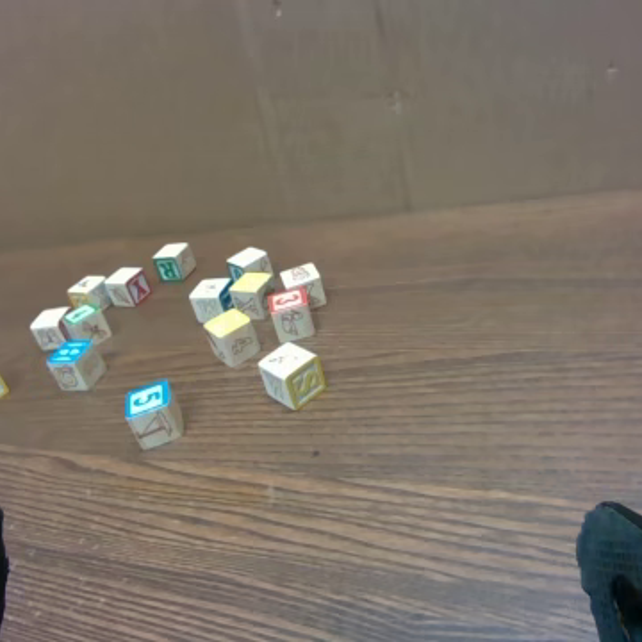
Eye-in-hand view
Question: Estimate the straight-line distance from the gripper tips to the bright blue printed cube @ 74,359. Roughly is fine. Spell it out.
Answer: forty-two centimetres

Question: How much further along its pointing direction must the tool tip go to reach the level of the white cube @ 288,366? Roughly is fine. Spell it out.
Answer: twenty-seven centimetres

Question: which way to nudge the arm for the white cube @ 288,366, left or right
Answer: left

